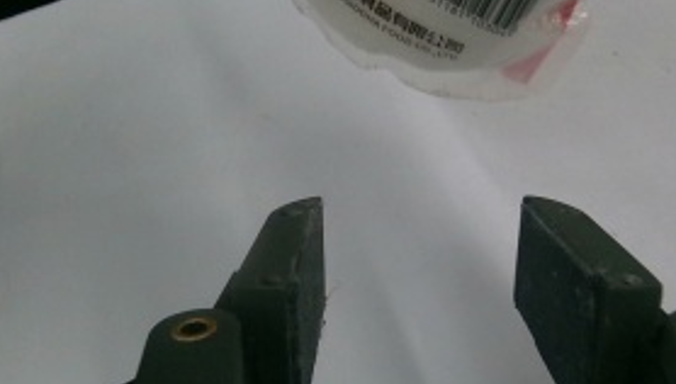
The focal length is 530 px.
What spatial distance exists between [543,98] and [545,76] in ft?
0.051

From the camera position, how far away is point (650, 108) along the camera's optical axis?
0.229 meters

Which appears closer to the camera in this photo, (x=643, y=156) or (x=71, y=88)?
(x=643, y=156)

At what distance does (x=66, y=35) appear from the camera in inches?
13.94

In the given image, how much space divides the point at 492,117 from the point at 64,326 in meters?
0.204

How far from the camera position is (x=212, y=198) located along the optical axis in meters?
0.246

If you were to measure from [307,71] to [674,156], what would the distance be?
7.14 inches

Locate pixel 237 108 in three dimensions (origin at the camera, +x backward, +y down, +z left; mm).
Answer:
(-280, -43, 51)

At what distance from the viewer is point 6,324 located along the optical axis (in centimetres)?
22.7

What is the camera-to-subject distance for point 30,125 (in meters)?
0.306

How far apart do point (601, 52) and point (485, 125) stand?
76 millimetres

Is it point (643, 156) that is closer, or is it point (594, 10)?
point (643, 156)

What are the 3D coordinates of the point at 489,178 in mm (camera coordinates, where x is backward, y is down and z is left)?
(-222, -6, -65)

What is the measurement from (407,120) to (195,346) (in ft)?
0.657

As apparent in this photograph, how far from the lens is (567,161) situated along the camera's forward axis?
220mm

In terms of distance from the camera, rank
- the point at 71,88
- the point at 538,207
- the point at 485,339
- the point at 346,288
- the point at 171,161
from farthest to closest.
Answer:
1. the point at 71,88
2. the point at 171,161
3. the point at 346,288
4. the point at 485,339
5. the point at 538,207

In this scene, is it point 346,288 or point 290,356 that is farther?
point 346,288

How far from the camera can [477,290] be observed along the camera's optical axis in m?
0.191

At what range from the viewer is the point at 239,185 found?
9.72 inches

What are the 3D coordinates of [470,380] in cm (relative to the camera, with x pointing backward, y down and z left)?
(-17.2, 6.3, -4.5)

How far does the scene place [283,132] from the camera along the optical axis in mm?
263

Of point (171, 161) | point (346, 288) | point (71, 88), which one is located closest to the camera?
point (346, 288)
